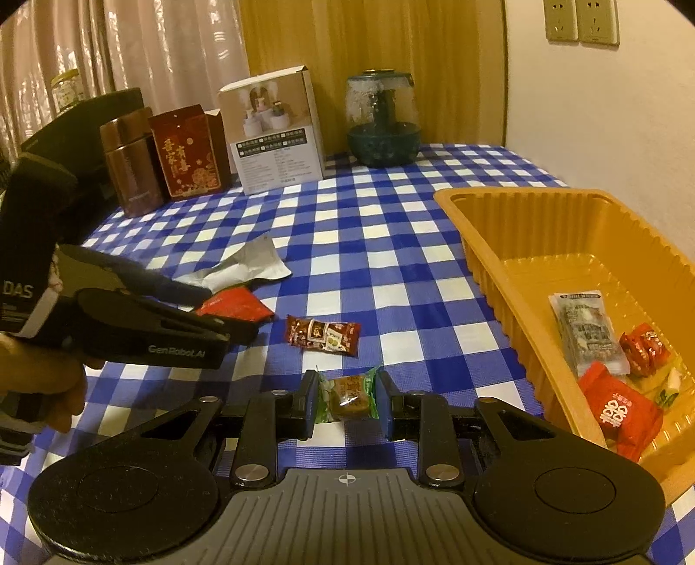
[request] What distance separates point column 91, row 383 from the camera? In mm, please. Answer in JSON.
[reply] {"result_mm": 215}
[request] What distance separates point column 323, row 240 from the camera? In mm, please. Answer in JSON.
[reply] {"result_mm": 346}
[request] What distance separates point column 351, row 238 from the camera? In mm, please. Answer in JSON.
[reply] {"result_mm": 342}
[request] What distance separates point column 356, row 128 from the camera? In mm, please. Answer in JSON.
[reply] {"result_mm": 474}
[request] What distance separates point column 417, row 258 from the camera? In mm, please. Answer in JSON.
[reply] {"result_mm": 301}
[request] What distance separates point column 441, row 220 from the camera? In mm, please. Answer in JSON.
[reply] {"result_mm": 355}
